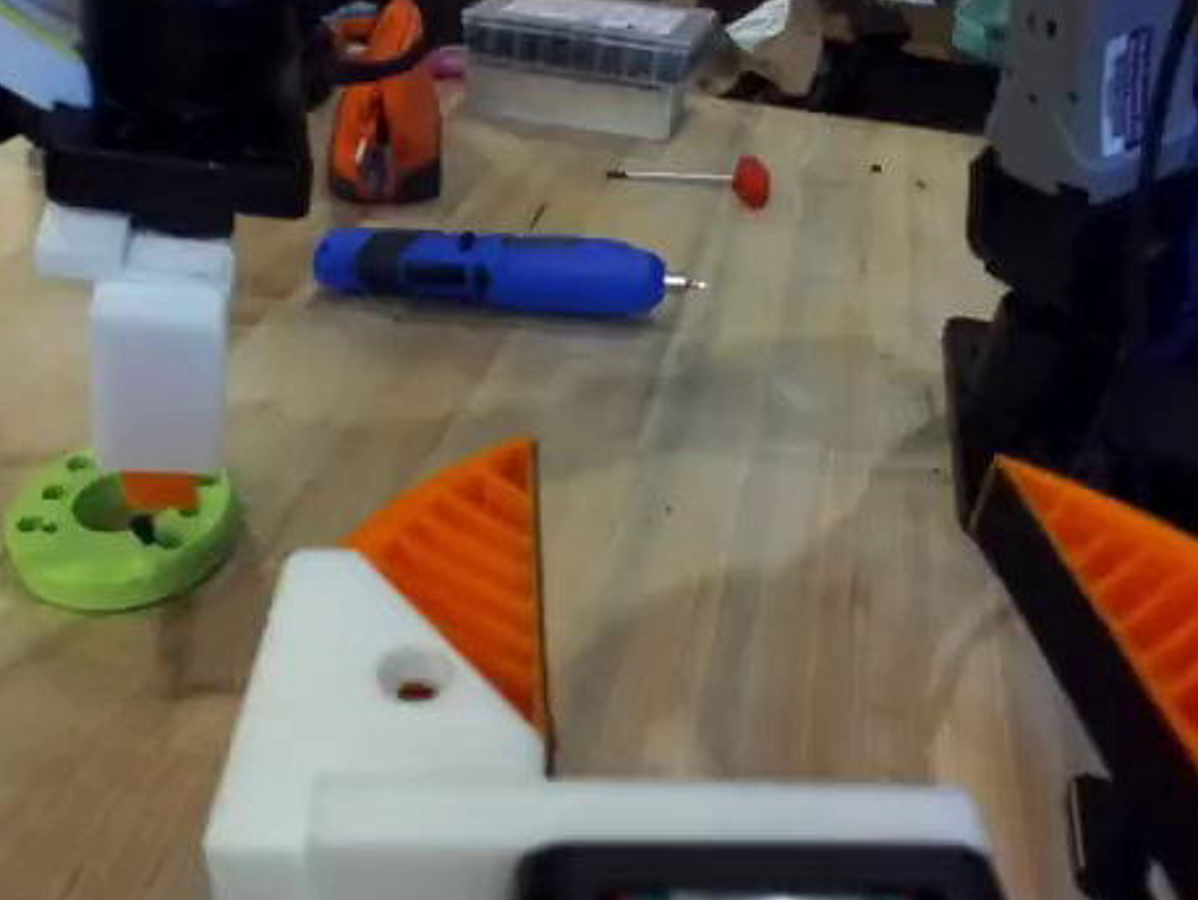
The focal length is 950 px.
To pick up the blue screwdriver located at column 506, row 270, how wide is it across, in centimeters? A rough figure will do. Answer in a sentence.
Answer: The true width of the blue screwdriver located at column 506, row 270 is 4 cm.
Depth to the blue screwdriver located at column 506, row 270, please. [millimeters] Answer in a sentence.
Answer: Seen from the camera, the blue screwdriver located at column 506, row 270 lies at a depth of 540 mm.
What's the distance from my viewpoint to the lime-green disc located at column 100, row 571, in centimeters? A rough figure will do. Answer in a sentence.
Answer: The lime-green disc located at column 100, row 571 sits 36 cm from the camera.
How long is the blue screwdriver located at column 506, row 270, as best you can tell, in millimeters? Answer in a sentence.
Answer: Measured end to end, the blue screwdriver located at column 506, row 270 is approximately 229 mm.
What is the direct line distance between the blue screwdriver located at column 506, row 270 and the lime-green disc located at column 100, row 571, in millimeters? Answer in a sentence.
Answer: From the blue screwdriver located at column 506, row 270 to the lime-green disc located at column 100, row 571 it is 277 mm.
